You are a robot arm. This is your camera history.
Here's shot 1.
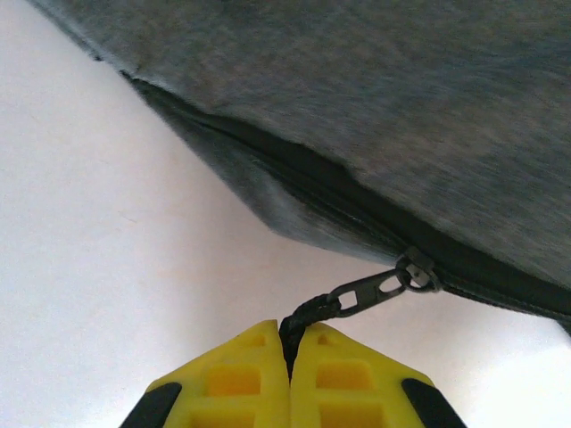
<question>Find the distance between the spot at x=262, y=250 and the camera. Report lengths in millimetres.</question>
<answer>166 mm</answer>
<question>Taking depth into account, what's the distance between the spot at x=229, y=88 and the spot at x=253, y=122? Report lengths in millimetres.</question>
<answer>16 mm</answer>
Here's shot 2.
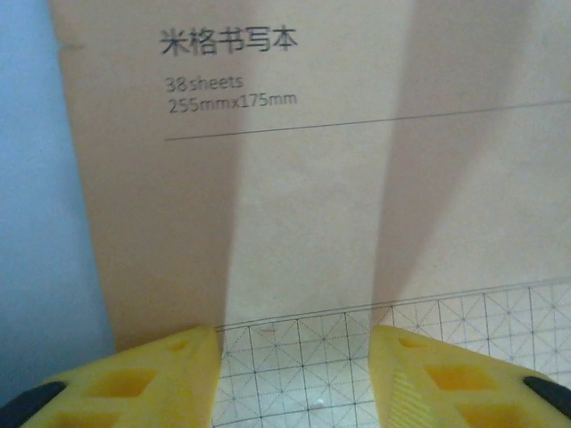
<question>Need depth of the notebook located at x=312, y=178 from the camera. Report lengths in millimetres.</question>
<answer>88 mm</answer>
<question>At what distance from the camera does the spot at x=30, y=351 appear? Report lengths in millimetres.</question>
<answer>81 mm</answer>
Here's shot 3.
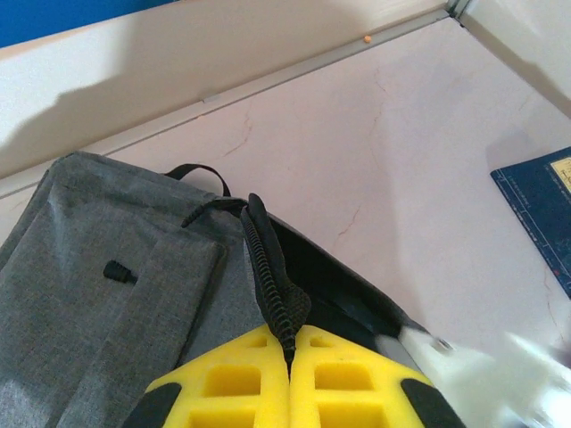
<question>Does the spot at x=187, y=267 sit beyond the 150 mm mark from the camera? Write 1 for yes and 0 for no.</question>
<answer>1</answer>
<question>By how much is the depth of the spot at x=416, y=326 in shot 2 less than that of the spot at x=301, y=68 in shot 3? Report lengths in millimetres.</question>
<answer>428 mm</answer>
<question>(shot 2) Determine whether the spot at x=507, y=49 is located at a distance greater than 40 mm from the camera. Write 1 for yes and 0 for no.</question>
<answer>1</answer>
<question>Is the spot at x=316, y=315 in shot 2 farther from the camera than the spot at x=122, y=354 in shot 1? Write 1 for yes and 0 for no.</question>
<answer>0</answer>
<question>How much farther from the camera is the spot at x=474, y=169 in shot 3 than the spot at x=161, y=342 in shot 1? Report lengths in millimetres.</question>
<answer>308 mm</answer>
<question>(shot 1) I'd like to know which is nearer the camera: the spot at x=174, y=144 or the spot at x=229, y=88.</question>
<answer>the spot at x=229, y=88</answer>
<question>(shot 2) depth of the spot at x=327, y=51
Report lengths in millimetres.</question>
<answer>82 mm</answer>
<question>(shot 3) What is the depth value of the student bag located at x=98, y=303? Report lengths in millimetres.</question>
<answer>296 mm</answer>
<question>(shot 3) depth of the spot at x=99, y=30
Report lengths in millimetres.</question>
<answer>338 mm</answer>
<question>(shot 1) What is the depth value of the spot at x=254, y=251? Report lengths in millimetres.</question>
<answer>166 mm</answer>
